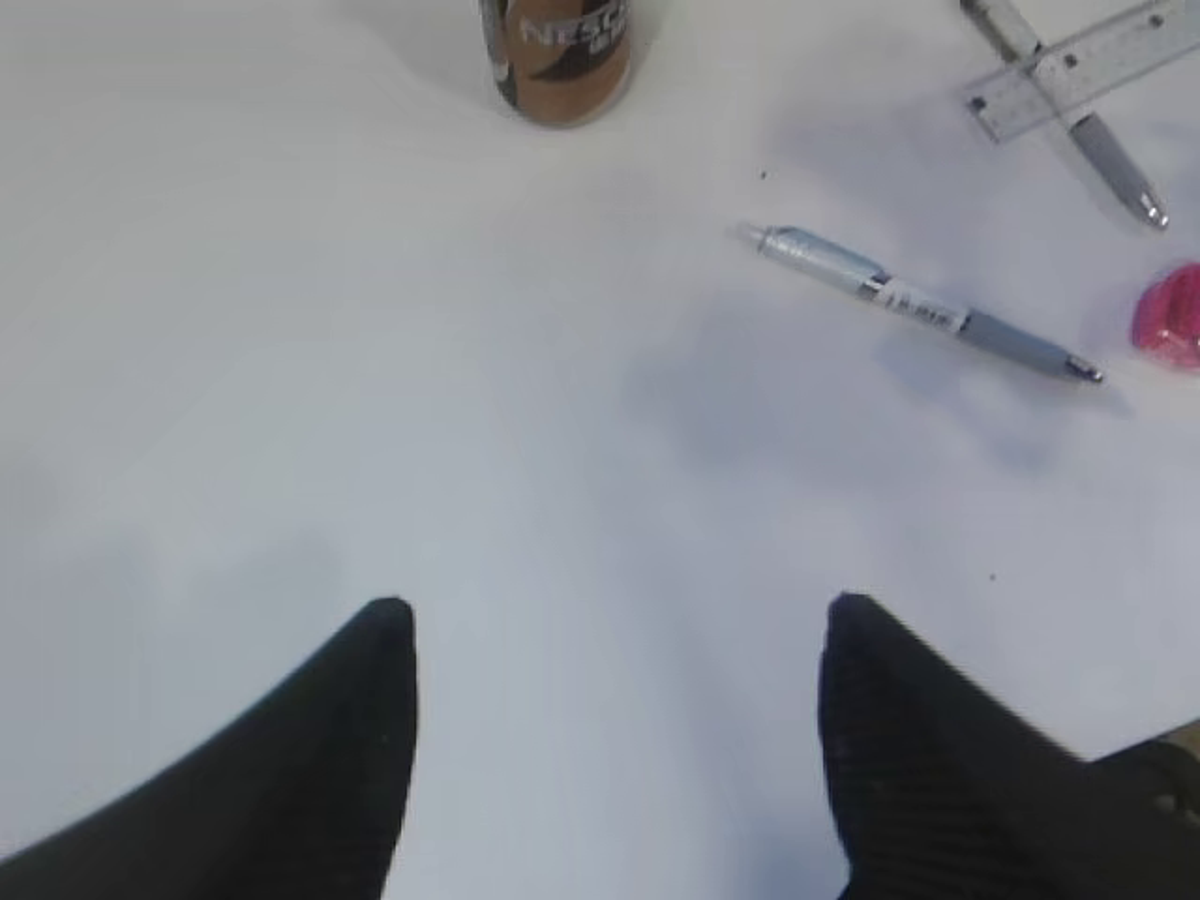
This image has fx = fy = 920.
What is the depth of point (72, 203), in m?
0.376
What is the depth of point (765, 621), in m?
0.332
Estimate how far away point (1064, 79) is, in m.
0.385
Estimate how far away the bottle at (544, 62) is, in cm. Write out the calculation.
Real span ~ 5.3 cm
Endpoints: (492, 62), (629, 62)
Apparent span = 629 - 492 = 137 px
Distance = focal length * real span / apparent span = 920 * 5.3 / 137 = 35.6 cm
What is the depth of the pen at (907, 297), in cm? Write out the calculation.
Real span ~ 14.8 cm
Endpoints: (741, 225), (1100, 382)
Apparent span = sqrt((1100 - 741)**2 + (382 - 225)**2) = 392 px
Distance = focal length * real span / apparent span = 920 * 14.8 / 392 = 34.7 cm
